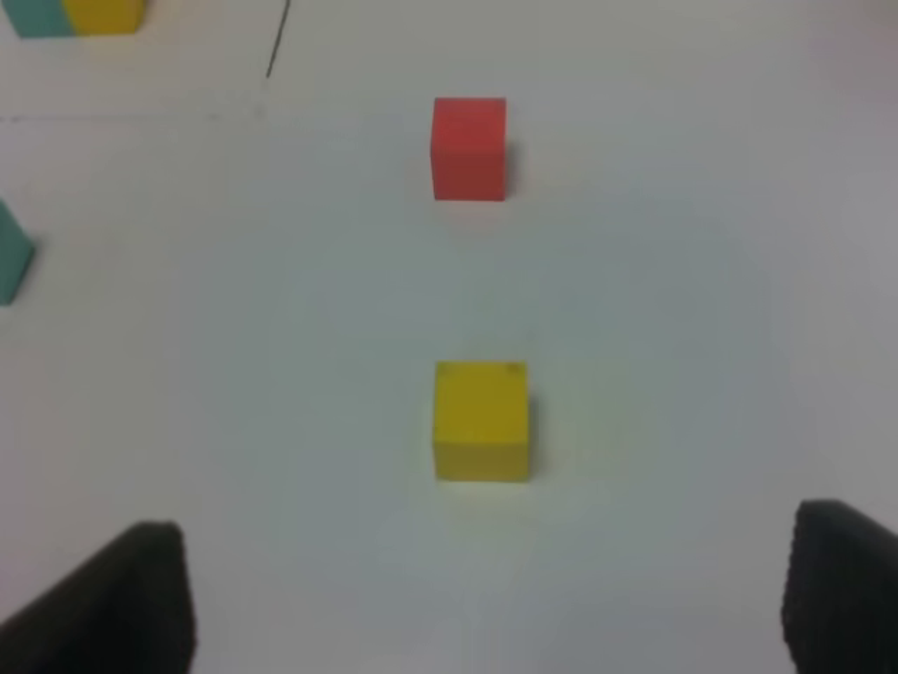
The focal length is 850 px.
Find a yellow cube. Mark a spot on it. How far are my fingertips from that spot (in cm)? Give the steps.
Where the fingertips would meet: pixel (469, 551), depth: about 12.0 cm
Yellow cube: pixel (481, 406), depth: about 35.7 cm
Forward = object depth - fingertip depth = 35.7 - 12.0 = 23.7 cm
Right of the fingertips: about 1.0 cm
Down from the fingertips: about -0.1 cm
Total distance = sqrt(forward^2 + right^2 + down^2) = sqrt(23.7^2 + 1.0^2 + (-0.1)^2) = 23.7 cm
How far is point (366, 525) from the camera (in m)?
0.369
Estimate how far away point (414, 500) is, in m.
0.375
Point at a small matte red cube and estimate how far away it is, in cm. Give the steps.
Pixel: (469, 125)
Opposite edges: (468, 98), (468, 200)
Apparent size = 200 - 98 = 102 px
Actual size: about 5.4 cm
Distance = focal length * actual size / apparent size = 850 * 5.4 / 102 = 45.0 cm
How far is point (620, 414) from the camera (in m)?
0.397
